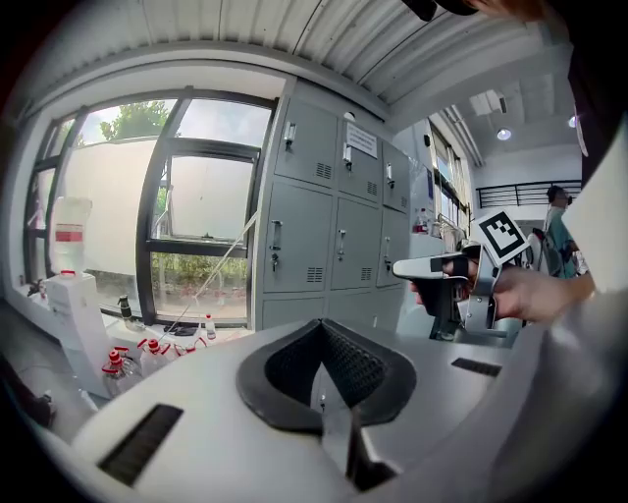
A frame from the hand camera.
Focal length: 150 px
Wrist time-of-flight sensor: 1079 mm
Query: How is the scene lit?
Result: It is brightly lit, with daylight coming in through the windows.
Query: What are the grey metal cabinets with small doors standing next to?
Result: A large window
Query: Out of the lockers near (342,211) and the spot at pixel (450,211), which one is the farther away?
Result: the spot at pixel (450,211)
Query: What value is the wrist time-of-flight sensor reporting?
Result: 1079 mm
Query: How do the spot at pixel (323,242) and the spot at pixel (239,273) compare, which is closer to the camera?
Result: the spot at pixel (323,242)
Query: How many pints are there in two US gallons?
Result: 16 pints
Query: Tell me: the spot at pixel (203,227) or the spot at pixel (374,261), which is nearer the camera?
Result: the spot at pixel (374,261)
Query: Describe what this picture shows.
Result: A fisheye view of a room with grey lockers, large dark-framed windows, clear bottles with red tops, and a hand holding a device with a black-and-white square marker.
